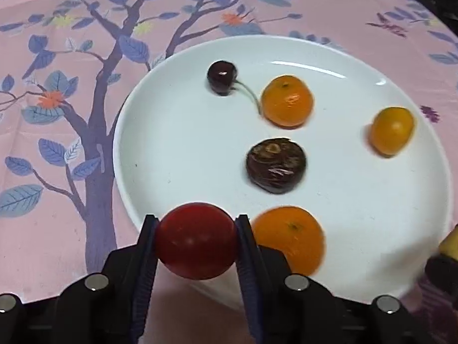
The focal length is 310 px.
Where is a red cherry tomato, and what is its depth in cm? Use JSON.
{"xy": [195, 236], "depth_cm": 10.6}
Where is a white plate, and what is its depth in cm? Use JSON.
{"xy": [184, 139], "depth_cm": 23.5}
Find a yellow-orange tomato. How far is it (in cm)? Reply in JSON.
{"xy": [391, 130], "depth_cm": 20.3}
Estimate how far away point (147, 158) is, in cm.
21.1
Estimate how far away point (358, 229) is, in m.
0.185
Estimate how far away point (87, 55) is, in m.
0.313
